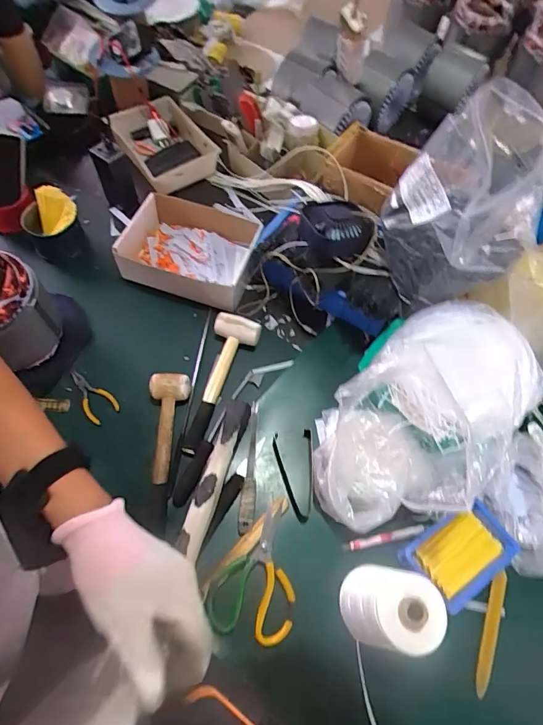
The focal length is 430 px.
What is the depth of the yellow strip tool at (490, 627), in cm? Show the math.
Edges: (502, 571), (478, 698)
Physical size across the view ≈ 18.2 cm
Size in pixels = √((502 - 478)² + (698 - 571)²) = 129 px
Depth = focal length · physical size / size in pixels = 430 · 18.2 / 129 = 60.7 cm
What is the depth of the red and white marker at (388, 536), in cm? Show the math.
Edges: (343, 548), (424, 529)
Physical size across the view ≈ 12.7 cm
Size in pixels = √((424 - 343)² + (548 - 529)²) = 83 px
Depth = focal length · physical size / size in pixels = 430 · 12.7 / 83 = 65.8 cm
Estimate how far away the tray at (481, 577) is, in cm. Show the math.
Edges: (410, 569), (482, 502)
Physical size across the view ≈ 14.5 cm
Size in pixels = √((482 - 410)² + (569 - 502)²) = 98 px
Depth = focal length · physical size / size in pixels = 430 · 14.5 / 98 = 63.6 cm
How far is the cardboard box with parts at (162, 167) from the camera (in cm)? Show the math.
Edges: (136, 106), (198, 182)
Physical size across the view ≈ 22.9 cm
Size in pixels = √((198 - 136)² + (182 - 106)²) = 98 px
Depth = focal length · physical size / size in pixels = 430 · 22.9 / 98 = 100.5 cm
